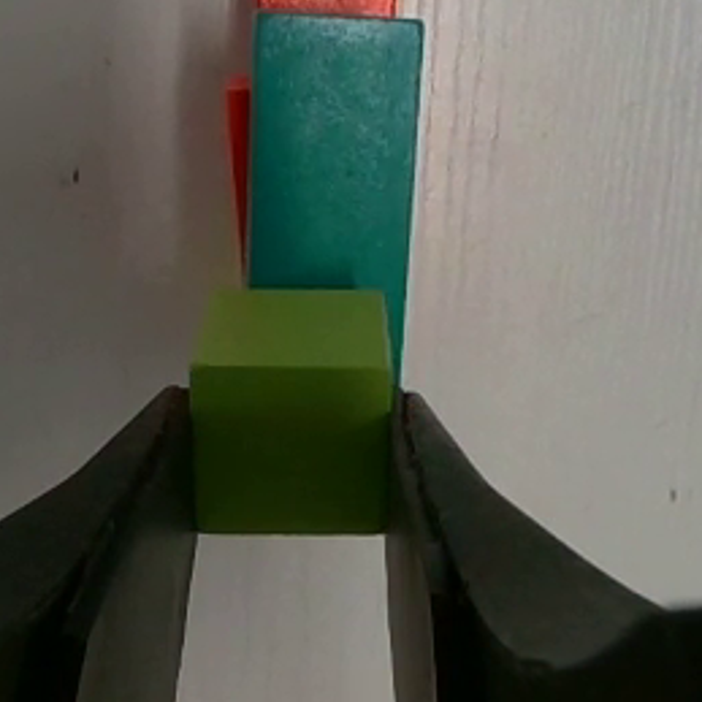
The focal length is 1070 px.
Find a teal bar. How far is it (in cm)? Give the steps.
Location: (340, 158)
Endpoints: (250, 191), (412, 202)
Size in the image = √((412 − 250)² + (202 − 191)²) = 162 px
Actual size ≈ 2.5 cm
Depth = focal length × actual size ÷ size in the image = 1070 × 2.5 ÷ 162 = 16.5 cm
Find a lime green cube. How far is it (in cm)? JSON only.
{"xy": [291, 407], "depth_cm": 13.4}
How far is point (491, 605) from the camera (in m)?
0.07
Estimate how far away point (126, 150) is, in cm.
21.6
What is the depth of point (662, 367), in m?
0.25
